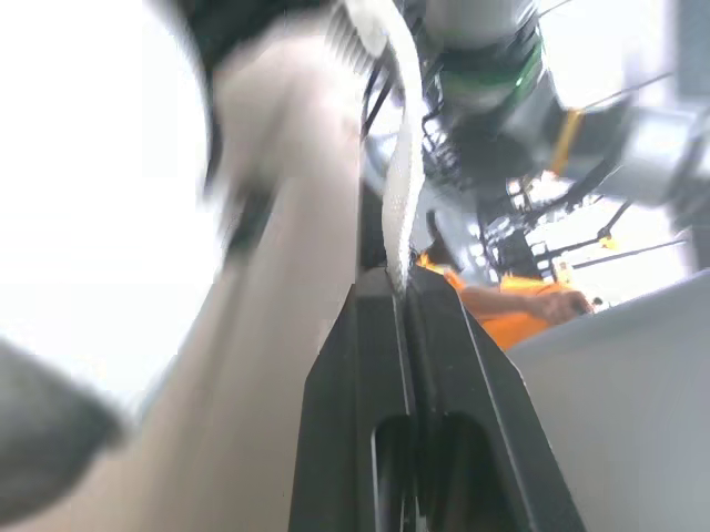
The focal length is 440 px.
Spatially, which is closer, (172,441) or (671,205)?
(172,441)

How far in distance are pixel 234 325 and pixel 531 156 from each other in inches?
9.62

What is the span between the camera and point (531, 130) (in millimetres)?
298

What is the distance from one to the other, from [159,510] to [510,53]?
27.8 cm

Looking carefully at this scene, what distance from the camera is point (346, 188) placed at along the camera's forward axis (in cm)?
29.6

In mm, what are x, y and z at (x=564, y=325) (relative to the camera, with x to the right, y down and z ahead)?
(124, 37, 265)

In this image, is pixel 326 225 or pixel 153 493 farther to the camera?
pixel 326 225

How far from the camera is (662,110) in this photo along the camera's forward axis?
289 mm

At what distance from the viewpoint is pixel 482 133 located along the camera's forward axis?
0.308 meters

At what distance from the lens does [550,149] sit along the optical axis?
303 mm

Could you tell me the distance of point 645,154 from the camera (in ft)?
0.931

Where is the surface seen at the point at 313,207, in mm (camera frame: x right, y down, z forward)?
(-26, -32, 248)

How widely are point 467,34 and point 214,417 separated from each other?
0.232 m

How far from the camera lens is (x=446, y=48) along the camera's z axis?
259 millimetres

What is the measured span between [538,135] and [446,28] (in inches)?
4.05

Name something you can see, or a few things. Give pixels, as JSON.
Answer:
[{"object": "loose white strap", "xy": [402, 188]}]

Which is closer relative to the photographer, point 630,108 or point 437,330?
point 437,330

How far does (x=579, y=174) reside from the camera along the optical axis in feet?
1.002
